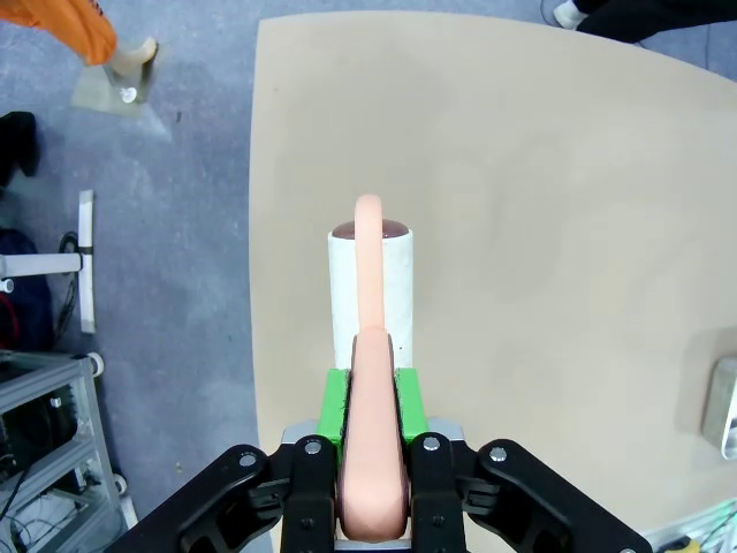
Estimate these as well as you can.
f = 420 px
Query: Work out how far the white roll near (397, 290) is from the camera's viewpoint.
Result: Around 195 millimetres
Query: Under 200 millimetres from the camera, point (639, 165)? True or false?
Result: False
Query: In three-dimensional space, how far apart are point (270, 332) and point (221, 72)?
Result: Around 1203 millimetres
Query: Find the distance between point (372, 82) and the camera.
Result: Around 363 millimetres
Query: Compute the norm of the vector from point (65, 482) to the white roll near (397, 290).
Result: Around 1638 millimetres
